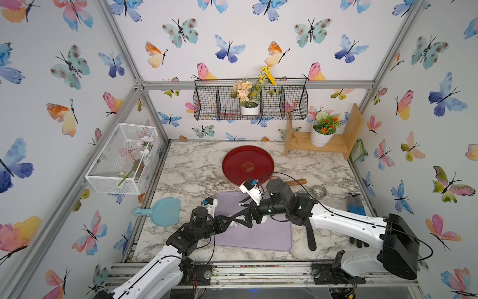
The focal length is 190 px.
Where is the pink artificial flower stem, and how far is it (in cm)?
(145, 154), 72.0 cm
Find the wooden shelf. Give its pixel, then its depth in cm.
(301, 141), 113.0 cm
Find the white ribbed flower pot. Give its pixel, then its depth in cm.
(318, 140), 105.9 cm
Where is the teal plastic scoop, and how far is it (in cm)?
(164, 211), 92.6 cm
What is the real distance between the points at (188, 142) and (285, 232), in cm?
81.3
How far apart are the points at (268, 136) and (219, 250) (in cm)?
73.7
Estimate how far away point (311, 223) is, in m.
0.55
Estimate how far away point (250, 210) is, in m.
0.63
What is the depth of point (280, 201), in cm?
59.5
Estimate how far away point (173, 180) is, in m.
1.05
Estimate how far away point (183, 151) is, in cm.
117.8
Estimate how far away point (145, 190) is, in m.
1.05
